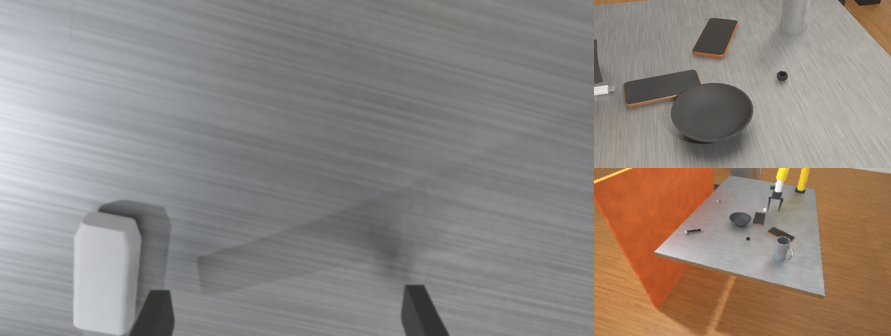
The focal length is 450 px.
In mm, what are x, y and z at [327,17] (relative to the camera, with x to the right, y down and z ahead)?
(8, -38, 111)

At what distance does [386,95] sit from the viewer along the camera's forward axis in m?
0.119

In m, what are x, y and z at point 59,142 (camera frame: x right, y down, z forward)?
(-0.067, -0.007, 0.126)

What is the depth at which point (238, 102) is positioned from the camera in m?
0.120

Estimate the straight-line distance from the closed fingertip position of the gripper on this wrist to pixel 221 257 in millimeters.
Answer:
26

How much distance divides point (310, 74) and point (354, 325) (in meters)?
0.090

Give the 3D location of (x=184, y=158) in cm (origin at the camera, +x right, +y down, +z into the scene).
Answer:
(-3.3, -0.3, 12.8)

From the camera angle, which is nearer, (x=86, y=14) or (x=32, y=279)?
(x=86, y=14)

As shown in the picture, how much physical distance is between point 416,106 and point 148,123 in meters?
0.074

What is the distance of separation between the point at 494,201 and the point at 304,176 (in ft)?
0.189

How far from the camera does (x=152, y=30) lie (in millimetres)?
113

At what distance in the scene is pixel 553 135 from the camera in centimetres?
12.4

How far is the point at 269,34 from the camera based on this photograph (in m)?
0.113

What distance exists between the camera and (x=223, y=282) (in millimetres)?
147

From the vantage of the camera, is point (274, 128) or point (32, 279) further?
point (32, 279)

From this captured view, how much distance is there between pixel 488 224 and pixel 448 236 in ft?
0.041

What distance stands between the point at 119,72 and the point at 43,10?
22mm

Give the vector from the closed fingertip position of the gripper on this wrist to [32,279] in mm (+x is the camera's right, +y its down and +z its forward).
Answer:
(-85, -6, 7)

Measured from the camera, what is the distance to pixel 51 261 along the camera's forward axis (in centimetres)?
14.4

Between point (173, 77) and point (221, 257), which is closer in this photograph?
point (173, 77)

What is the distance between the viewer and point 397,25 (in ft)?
0.365

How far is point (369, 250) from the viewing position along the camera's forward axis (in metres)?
0.141
